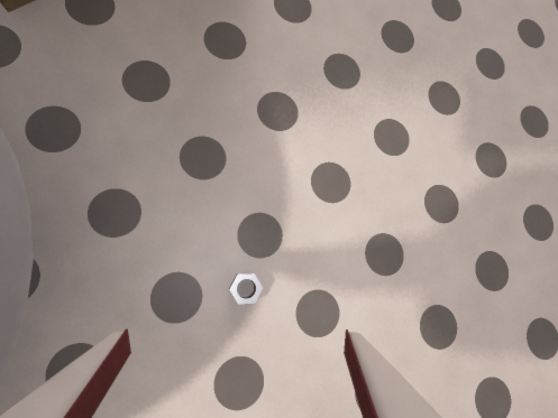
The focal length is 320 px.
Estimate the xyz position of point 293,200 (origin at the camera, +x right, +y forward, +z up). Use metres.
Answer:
(0.007, 0.158, 0.004)

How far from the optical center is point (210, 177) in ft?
0.495

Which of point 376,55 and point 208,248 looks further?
point 376,55

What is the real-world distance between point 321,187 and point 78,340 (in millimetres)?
126

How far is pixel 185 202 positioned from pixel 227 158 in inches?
1.15

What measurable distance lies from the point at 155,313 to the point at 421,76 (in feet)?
0.632

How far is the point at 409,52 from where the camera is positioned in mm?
190

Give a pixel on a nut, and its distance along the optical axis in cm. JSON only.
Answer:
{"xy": [253, 295], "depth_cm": 13.9}

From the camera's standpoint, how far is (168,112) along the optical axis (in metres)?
0.152

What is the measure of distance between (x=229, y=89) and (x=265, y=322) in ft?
0.380

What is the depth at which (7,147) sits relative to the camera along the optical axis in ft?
0.261

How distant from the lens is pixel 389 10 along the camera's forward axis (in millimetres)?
192

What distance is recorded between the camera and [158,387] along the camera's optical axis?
131 mm

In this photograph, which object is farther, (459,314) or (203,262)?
(459,314)

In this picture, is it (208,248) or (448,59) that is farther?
(448,59)

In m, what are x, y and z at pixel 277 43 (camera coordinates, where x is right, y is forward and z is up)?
(-0.001, 0.172, 0.090)

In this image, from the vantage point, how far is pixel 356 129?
6.79 inches

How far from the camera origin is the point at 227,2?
0.169 meters
